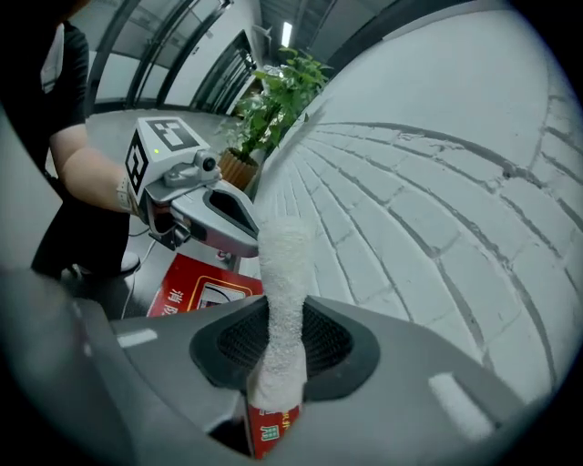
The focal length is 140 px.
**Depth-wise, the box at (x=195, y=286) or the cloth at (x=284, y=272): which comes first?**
The cloth.

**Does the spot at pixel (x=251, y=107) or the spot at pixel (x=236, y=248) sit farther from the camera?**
The spot at pixel (x=251, y=107).

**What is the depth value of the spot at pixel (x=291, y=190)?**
Approximately 0.646 m.

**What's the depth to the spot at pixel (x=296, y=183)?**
Approximately 0.645 m.

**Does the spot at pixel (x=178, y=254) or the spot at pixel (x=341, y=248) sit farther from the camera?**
The spot at pixel (x=341, y=248).

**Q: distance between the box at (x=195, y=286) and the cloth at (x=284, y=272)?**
Approximately 0.144 m.

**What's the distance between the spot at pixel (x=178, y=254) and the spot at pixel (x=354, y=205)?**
Approximately 0.342 m.

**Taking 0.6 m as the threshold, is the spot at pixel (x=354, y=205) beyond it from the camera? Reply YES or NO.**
NO.

